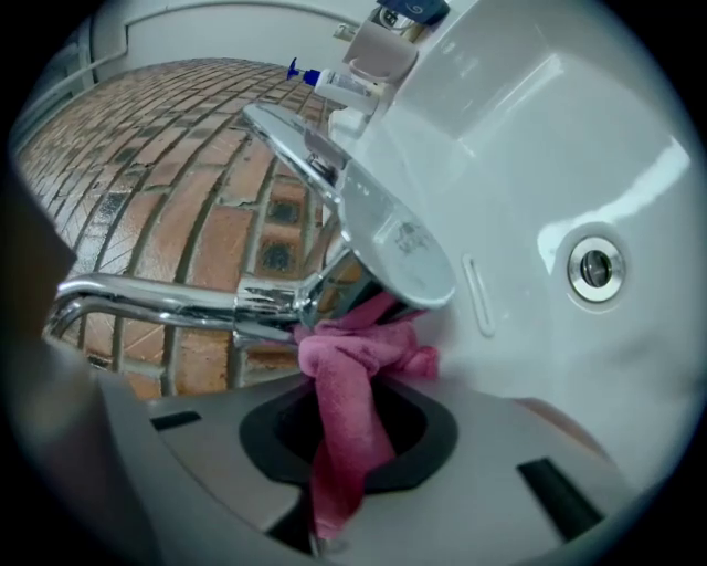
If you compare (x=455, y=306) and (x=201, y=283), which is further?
(x=201, y=283)

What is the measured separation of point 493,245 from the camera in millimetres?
79

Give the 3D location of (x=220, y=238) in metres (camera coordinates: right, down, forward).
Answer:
(-0.137, -0.045, 0.143)

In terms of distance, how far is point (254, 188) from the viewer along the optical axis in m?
0.174

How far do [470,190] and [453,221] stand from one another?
0.026 m

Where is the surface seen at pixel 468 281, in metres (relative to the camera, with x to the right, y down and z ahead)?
(0.068, 0.000, 0.087)

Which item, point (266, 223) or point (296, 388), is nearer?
point (296, 388)

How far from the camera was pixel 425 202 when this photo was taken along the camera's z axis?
0.394 feet

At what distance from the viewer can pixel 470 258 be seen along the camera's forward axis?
8.9 cm

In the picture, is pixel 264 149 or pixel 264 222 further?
pixel 264 149

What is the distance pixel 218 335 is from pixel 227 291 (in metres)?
0.041

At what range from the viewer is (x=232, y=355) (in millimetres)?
121

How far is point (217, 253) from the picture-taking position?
13.8cm

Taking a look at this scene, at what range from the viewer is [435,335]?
0.094 meters

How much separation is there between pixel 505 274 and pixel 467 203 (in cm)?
5.4

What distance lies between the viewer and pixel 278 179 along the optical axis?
0.629 ft

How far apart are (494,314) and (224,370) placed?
202 millimetres
